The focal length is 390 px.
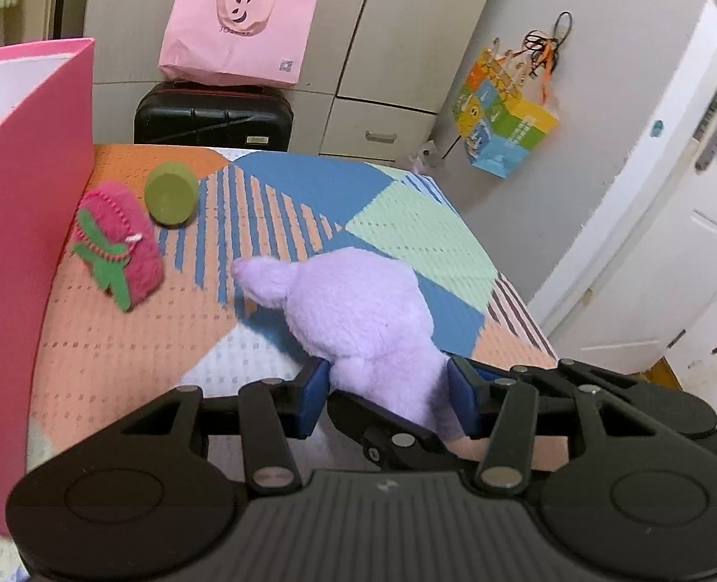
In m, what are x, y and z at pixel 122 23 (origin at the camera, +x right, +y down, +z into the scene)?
(-0.579, -0.620, 0.628)

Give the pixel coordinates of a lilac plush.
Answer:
[359,311]

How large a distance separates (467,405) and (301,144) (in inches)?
42.59

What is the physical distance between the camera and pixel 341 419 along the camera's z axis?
143 mm

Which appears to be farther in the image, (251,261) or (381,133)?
(381,133)

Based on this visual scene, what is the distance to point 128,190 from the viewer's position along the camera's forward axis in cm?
17.8

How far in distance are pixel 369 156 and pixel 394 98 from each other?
0.693 ft

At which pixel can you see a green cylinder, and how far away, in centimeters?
[170,192], 22.6 centimeters

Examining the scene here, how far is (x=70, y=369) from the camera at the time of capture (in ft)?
0.50

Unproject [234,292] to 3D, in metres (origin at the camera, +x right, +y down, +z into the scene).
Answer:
(-0.073, 0.001, 0.223)

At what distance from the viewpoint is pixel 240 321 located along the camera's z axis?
21.1cm

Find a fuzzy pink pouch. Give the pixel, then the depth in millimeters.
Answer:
(118, 247), 171 millimeters

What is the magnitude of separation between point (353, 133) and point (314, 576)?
1173 mm

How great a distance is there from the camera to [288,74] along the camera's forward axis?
74.3 cm

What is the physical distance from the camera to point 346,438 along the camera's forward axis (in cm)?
17.9

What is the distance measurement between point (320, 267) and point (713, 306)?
1617mm

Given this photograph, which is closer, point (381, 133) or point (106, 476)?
point (106, 476)

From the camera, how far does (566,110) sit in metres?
0.67

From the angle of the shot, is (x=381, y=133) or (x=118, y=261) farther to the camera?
(x=381, y=133)

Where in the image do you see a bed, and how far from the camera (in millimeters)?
(120,348), 174 millimeters

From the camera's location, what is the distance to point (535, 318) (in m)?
0.85
